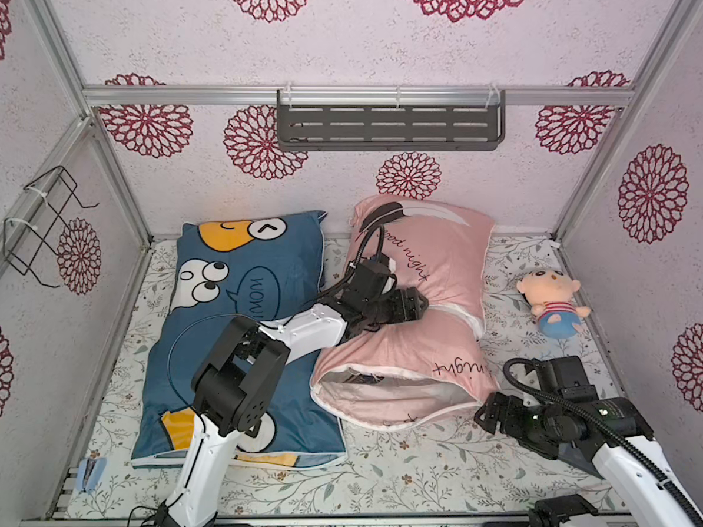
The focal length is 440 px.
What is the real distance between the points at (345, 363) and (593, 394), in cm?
42.0
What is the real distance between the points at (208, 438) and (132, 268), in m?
0.798
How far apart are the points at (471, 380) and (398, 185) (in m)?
0.583
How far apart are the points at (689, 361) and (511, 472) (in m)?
0.403
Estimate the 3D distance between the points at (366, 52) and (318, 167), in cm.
30.8
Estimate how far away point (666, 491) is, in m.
0.474
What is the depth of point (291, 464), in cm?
84.7
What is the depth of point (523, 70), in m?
0.930
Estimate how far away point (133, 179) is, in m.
1.131
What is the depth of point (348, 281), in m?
0.799
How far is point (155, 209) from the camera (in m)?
1.213
